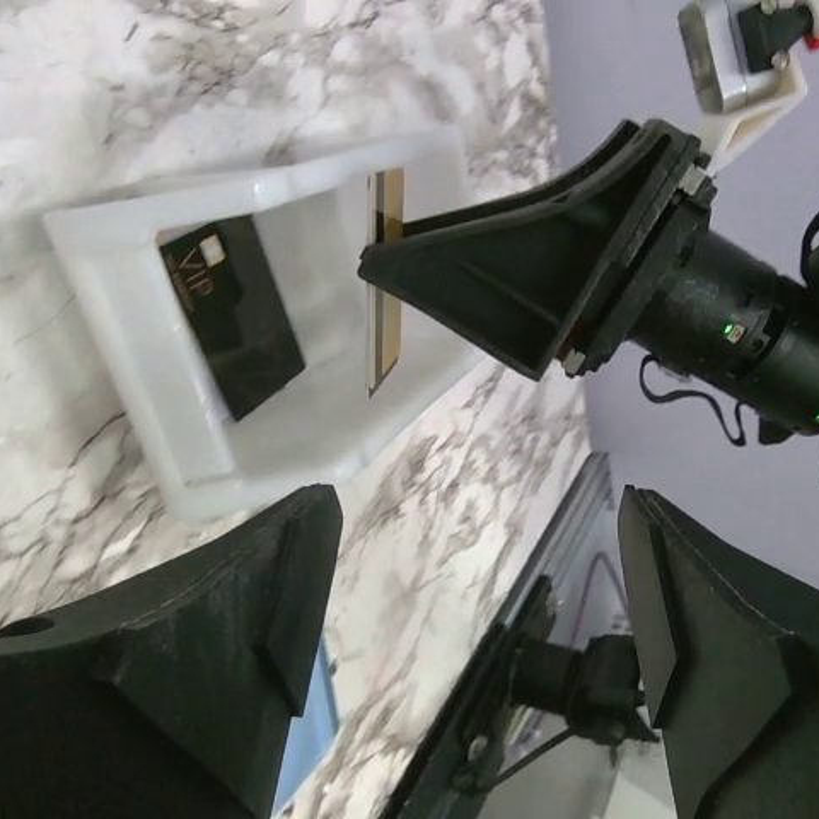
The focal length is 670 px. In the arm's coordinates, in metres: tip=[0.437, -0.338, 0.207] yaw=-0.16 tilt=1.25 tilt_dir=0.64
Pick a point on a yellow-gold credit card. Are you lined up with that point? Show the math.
Yellow-gold credit card: at (386, 186)
Going straight down, the gripper lands at: (8, 444)
Offset right in the picture ≈ 0.090 m
Offset up in the picture ≈ 0.093 m
Picture right, in the arm's axes = (cos(yaw), sin(yaw)) = (cos(-0.16), sin(-0.16)) = (0.987, -0.159)
Picture up, in the arm's axes = (-sin(yaw), cos(yaw)) = (0.159, 0.987)
Move = offset right * picture right + offset up * picture up = 0.090 * (0.987, -0.159) + 0.093 * (0.159, 0.987) = (0.104, 0.077) m
Goal = tip + move = (0.437, -0.338) + (0.104, 0.077) = (0.541, -0.261) m
Distance to move = sqrt(0.104^2 + 0.077^2) = 0.129 m
Lined up (within 0.02 m)? 0.129 >= 0.02, so no
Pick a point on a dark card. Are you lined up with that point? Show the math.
Dark card: at (231, 299)
Going straight down, the gripper lands at: (8, 444)
Offset right in the picture ≈ 0.093 m
Offset up in the picture ≈ 0.052 m
Picture right, in the arm's axes = (cos(yaw), sin(yaw)) = (cos(-0.16), sin(-0.16)) = (0.987, -0.159)
Picture up, in the arm's axes = (-sin(yaw), cos(yaw)) = (0.159, 0.987)
Move = offset right * picture right + offset up * picture up = 0.093 * (0.987, -0.159) + 0.052 * (0.159, 0.987) = (0.100, 0.037) m
Goal = tip + move = (0.437, -0.338) + (0.100, 0.037) = (0.537, -0.301) m
Distance to move = sqrt(0.100^2 + 0.037^2) = 0.107 m
Lined up (within 0.02 m)? 0.107 >= 0.02, so no
